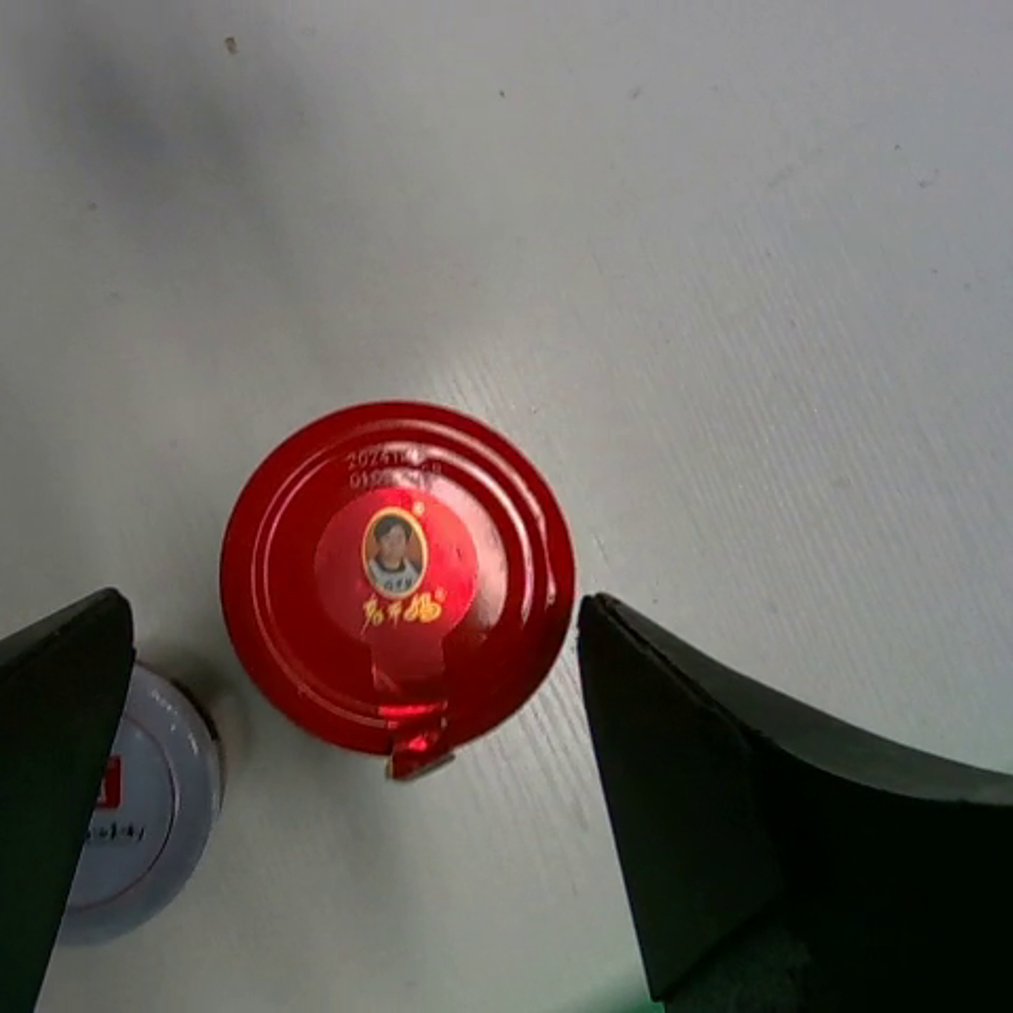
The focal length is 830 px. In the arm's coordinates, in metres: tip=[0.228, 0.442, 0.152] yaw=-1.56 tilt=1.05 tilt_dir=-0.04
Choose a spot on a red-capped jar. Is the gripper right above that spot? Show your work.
Red-capped jar: at (399, 564)
Where the gripper would land: (353, 610)
Error right in the picture ≈ 0.008 m
Error up in the picture ≈ 0.008 m
Picture right, in the arm's axes = (cos(yaw), sin(yaw)) = (cos(-1.56), sin(-1.56)) = (0.011, -1.000)
Picture up, in the arm's axes = (-sin(yaw), cos(yaw)) = (1.000, 0.011)
Move = error right × picture right + error up × picture up = 0.008 × (0.011, -1.000) + 0.008 × (1.000, 0.011) = (0.008, -0.008) m
Target = tip + move = (0.228, 0.442) + (0.008, -0.008) = (0.236, 0.434) m
Distance to move = √(0.008² + (-0.008)²) = 0.011 m
Lined up (within 0.02 m)? 0.011 < 0.02, so yes
